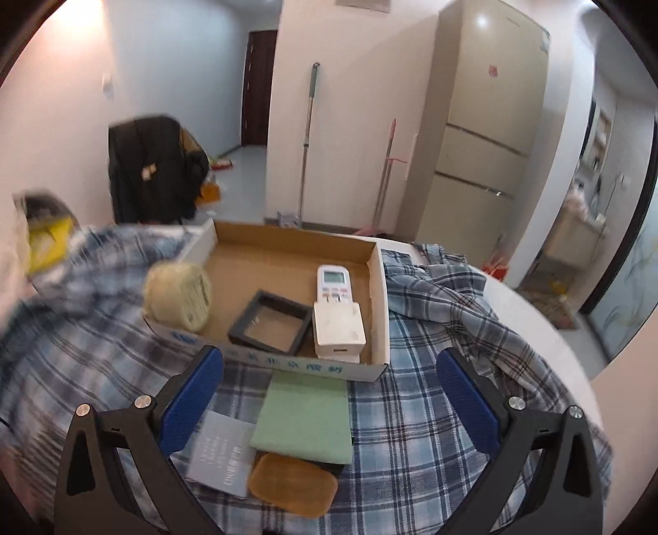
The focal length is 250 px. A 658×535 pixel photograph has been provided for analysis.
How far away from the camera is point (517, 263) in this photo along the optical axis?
54.16 inches

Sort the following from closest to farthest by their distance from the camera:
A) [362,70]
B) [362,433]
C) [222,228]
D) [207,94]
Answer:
[362,433], [222,228], [362,70], [207,94]

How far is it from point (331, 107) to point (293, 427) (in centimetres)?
157.6

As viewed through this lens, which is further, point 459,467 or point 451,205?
point 451,205

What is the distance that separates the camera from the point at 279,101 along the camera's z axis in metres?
1.262

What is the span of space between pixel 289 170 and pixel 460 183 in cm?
105.6

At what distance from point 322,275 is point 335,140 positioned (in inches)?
54.19

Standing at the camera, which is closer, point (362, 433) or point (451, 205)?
point (362, 433)

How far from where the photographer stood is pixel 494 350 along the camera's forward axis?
0.239m

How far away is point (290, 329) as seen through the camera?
10.24 inches

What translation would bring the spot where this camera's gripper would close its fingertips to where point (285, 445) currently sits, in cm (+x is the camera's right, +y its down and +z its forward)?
(-3.0, 7.7, 1.1)

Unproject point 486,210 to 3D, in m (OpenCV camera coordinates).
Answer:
(0.834, -0.340, 1.116)

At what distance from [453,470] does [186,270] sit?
0.306 m

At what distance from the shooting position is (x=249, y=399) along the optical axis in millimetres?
198

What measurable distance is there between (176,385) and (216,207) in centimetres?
221.7

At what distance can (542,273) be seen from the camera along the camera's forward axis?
187.3 cm

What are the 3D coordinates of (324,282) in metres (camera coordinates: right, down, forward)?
(-0.005, 0.009, 0.299)

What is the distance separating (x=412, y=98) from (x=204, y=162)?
4.158 feet

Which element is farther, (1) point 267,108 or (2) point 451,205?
(1) point 267,108

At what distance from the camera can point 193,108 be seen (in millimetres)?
2125

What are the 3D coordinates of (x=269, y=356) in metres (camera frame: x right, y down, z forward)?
(-0.050, 0.068, 0.202)

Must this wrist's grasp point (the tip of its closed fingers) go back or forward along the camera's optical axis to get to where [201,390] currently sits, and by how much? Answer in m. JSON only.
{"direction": "back", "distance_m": 0.047}

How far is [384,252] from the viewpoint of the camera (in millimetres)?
395

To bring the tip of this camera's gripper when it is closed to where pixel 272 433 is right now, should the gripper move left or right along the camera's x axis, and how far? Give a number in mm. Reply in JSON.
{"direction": "left", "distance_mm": 39}

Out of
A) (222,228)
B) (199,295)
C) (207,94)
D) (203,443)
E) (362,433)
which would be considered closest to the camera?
(203,443)

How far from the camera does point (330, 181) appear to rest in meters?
1.577

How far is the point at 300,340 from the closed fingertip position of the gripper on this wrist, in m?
0.109
